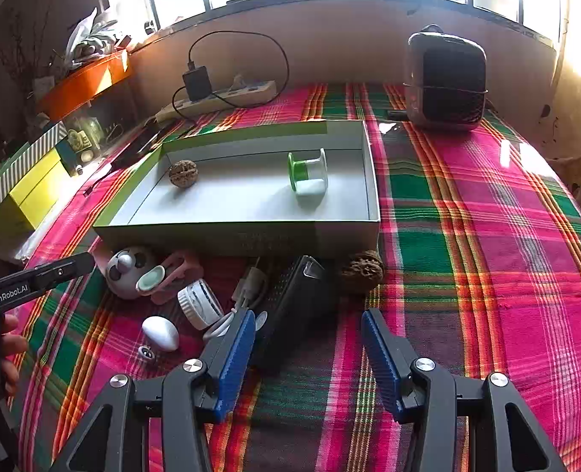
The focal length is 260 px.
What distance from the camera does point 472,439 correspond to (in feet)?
0.15

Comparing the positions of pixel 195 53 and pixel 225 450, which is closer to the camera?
pixel 225 450

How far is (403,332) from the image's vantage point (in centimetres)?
13.0

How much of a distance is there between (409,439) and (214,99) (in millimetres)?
542

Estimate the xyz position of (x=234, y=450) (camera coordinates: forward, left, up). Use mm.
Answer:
(99, 31, -110)

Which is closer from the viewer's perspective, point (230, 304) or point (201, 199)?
point (230, 304)

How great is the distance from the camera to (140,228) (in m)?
0.18

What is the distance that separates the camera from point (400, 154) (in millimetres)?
251

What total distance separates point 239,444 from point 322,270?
108 millimetres

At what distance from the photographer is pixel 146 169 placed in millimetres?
264

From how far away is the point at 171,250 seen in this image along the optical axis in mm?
193

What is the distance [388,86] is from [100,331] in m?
0.58

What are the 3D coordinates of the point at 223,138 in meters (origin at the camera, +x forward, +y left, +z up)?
(0.275, 0.076, 0.110)

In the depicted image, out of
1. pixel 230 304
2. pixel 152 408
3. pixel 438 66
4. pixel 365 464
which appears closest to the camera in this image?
pixel 152 408

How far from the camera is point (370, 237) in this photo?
0.15 m

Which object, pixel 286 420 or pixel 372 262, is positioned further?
pixel 372 262

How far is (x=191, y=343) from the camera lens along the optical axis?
0.15 metres

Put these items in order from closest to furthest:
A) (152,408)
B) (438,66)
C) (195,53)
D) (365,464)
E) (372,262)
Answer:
(152,408), (365,464), (372,262), (438,66), (195,53)

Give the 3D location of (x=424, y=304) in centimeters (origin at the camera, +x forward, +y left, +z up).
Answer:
(13.9, -8.1, -4.1)

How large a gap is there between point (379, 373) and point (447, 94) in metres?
0.32

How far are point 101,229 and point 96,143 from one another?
44.6 cm

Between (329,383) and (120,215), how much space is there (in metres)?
0.24

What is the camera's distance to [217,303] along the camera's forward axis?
0.495 ft
